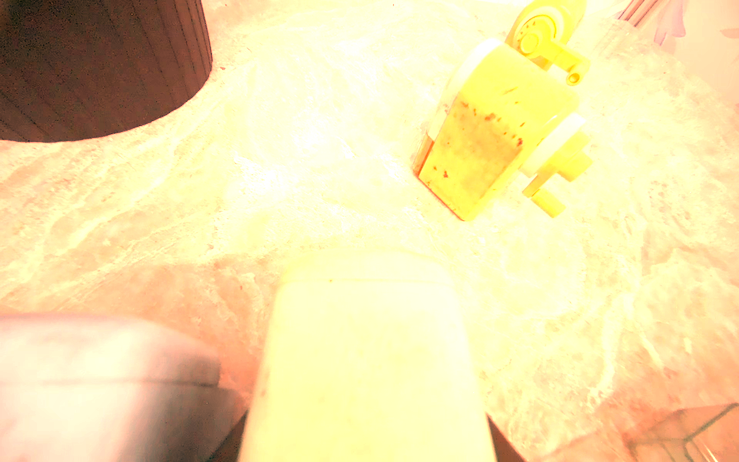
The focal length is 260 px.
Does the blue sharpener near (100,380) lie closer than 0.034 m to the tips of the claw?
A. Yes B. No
B
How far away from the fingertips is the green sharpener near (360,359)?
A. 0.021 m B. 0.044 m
B
